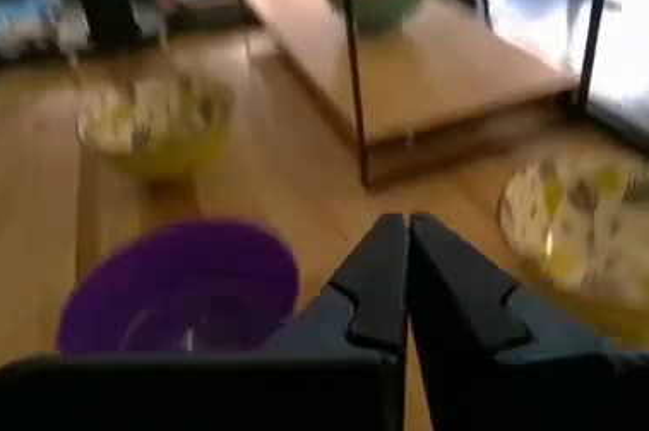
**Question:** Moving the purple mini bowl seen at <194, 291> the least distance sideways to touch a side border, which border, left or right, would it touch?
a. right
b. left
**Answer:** b

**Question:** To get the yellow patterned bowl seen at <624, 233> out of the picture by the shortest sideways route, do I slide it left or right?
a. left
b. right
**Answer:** b

